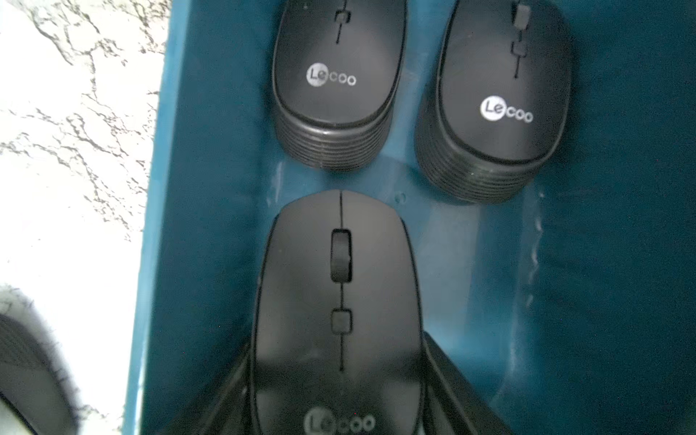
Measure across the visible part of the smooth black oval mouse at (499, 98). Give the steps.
Actual span ≈ 5.6 cm
Edges: (434, 81), (565, 115)
Apparent span = √((565 − 434)² + (115 − 81)²) = 135 px
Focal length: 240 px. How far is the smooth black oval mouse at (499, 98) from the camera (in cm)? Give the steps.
Distance from the camera = focal length × actual span ÷ apparent span = 240 × 5.6 ÷ 135 = 10.0 cm
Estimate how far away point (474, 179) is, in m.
0.106
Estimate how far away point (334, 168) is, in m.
0.119
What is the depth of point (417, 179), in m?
0.131
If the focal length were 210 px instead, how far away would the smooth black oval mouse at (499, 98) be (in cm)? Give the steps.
Distance from the camera = focal length × actual span ÷ apparent span = 210 × 5.6 ÷ 135 = 8.7 cm
